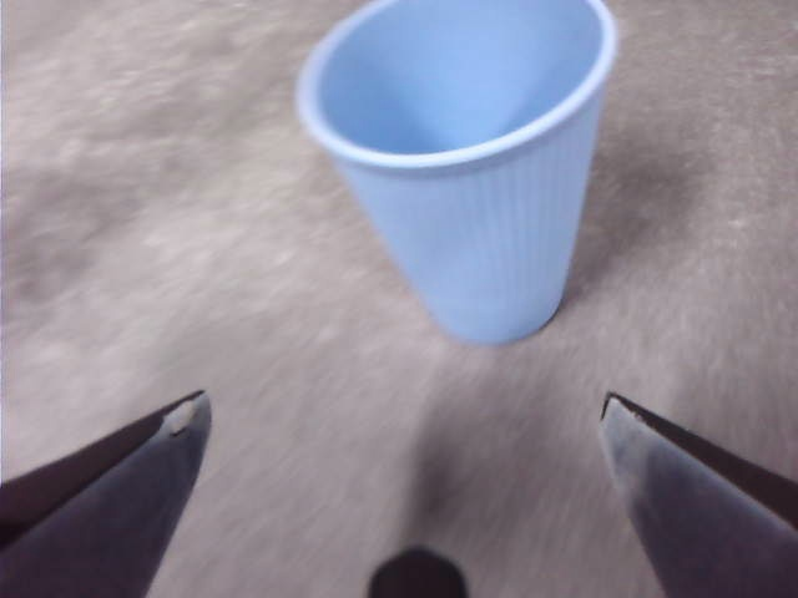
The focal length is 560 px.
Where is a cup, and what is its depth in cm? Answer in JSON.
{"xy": [453, 111], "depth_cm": 19.1}
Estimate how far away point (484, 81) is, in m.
0.182
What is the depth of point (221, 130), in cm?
34.4
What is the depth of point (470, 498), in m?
0.186
